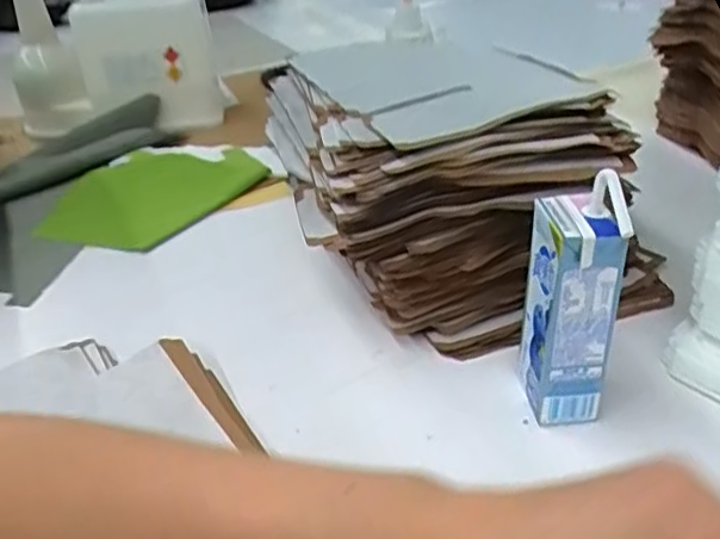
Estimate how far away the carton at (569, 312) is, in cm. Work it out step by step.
Endpoints: (602, 169), (578, 422)
Actual span: about 15.0 cm
Span in pixels = sqrt((602 - 578)^2 + (422 - 169)^2) = 254 px
Focal length: about 720 px
Distance from the camera = focal length * actual span / span in pixels = 720 * 15.0 / 254 = 42.5 cm
